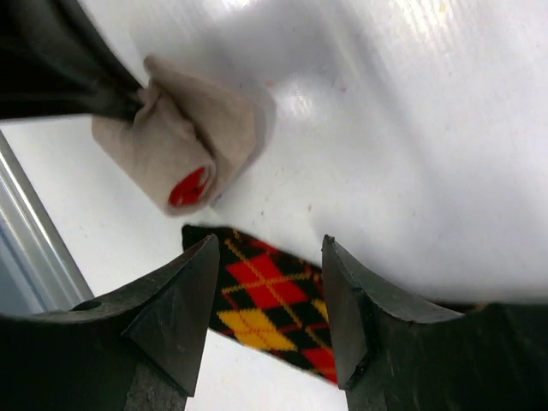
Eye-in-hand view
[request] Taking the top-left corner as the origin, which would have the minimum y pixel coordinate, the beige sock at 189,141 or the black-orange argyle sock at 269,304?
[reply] the beige sock
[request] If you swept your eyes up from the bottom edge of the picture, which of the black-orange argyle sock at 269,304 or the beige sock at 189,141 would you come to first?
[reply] the black-orange argyle sock
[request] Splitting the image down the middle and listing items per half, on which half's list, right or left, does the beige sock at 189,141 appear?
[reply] left
